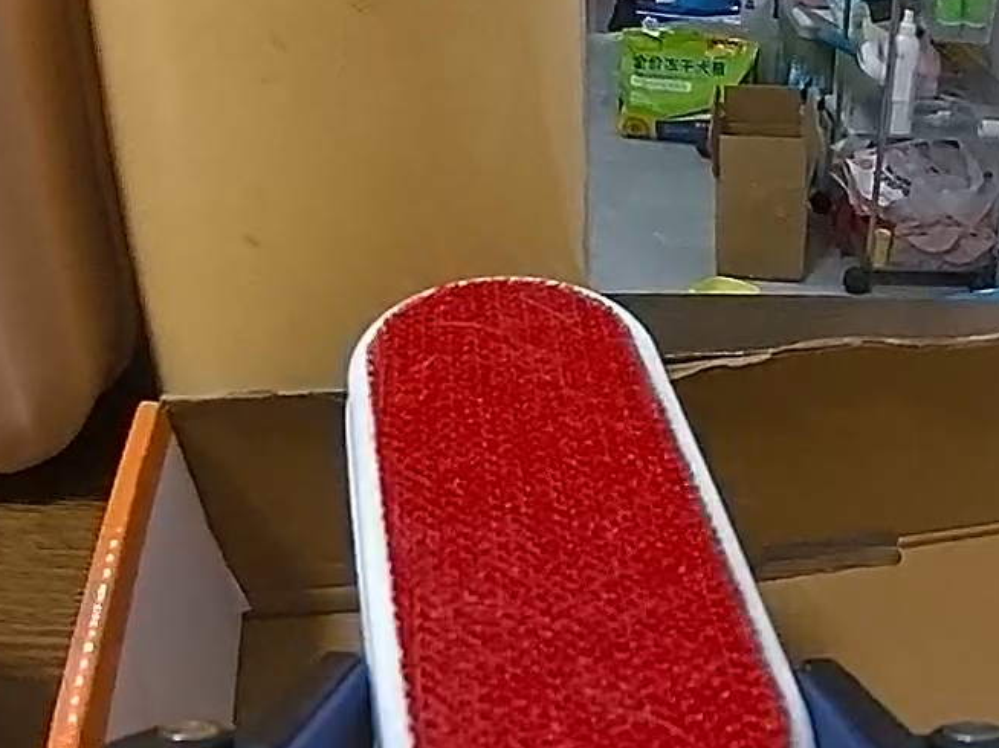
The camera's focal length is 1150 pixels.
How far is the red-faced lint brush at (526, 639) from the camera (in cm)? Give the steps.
Physical span: about 5.1 cm
Endpoints: (366, 662), (764, 606)
Apparent span = sqrt((764 - 366)^2 + (662 - 606)^2) = 402 px
Distance from the camera = focal length * physical span / apparent span = 1150 * 5.1 / 402 = 14.6 cm
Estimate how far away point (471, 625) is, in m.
0.140
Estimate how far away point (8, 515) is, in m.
0.328
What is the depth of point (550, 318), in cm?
19.4
